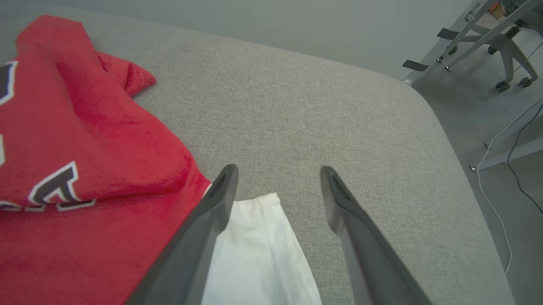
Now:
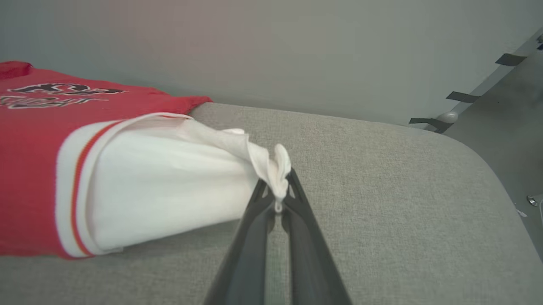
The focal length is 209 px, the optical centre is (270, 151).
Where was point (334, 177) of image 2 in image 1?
[316, 77]
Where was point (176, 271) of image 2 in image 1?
[215, 102]
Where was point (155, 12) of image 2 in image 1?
out of view
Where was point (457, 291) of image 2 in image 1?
[392, 141]
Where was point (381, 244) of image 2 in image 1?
[344, 111]
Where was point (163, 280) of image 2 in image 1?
[207, 105]
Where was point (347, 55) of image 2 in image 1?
[330, 16]
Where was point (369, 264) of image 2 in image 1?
[335, 118]
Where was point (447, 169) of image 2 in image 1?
[395, 88]
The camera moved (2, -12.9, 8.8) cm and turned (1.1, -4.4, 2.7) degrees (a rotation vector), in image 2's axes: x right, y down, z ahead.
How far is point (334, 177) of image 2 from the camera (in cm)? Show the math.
Same point in image 1: (316, 77)
Lens distortion: small
Corrected for the turn = (316, 77) rotated by (-1.1, 4.4, -2.7) degrees = (329, 78)
Disparity in y = 78 - 177 = -99 px
Pixels from centre = 78 - 151 = -73 px
Depth = (focal length * move down - pixels from centre * move ahead) / disparity = (209 * (-12.9) - (-73) * 8.8) / (-99) = (-2696.1 - (-642.4)) / (-99) = -2053.7 / (-99) = 20.7 cm
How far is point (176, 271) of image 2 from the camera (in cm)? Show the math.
Same point in image 1: (215, 102)
Lens distortion: small
Corrected for the turn = (215, 102) rotated by (-1.1, 4.4, -2.7) degrees = (230, 109)
Disparity in y = 109 - 271 = -162 px
Pixels from centre = 109 - 151 = -42 px
Depth = (focal length * move down - pixels from centre * move ahead) / disparity = (209 * (-12.9) - (-42) * 8.8) / (-162) = (-2696.1 - (-369.6)) / (-162) = -2326.5 / (-162) = 14.4 cm
